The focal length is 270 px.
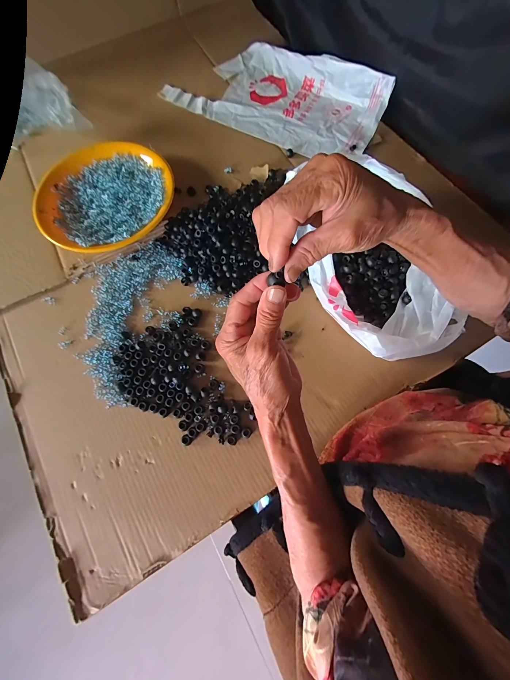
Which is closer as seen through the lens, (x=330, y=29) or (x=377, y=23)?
(x=377, y=23)

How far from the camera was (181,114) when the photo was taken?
60.3 centimetres

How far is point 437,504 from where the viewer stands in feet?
0.56

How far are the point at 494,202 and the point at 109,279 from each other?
2.248ft

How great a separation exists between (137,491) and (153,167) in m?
0.55

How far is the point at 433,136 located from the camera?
0.53 meters

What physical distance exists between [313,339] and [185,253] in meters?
0.26

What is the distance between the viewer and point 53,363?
431 millimetres

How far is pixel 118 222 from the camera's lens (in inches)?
19.06

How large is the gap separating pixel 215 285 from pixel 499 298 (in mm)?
362

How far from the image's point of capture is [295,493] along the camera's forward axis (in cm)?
25.0

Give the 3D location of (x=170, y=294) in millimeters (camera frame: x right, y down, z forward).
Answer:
(-145, -77, 468)

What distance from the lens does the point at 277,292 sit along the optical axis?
212 mm

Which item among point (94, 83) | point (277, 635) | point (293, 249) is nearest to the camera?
point (293, 249)

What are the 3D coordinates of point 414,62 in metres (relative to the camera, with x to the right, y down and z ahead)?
(0.286, -0.498, 0.490)

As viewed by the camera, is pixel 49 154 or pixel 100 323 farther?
pixel 49 154

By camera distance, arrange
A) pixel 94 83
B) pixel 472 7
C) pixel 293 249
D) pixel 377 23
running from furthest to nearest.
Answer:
pixel 94 83, pixel 377 23, pixel 472 7, pixel 293 249

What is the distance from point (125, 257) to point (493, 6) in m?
0.66

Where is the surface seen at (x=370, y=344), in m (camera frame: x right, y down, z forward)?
(0.165, 0.006, 0.389)

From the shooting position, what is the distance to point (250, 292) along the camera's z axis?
22.6 cm

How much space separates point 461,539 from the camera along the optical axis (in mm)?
149

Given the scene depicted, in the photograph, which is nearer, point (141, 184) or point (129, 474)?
point (129, 474)

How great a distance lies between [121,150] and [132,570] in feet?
2.26
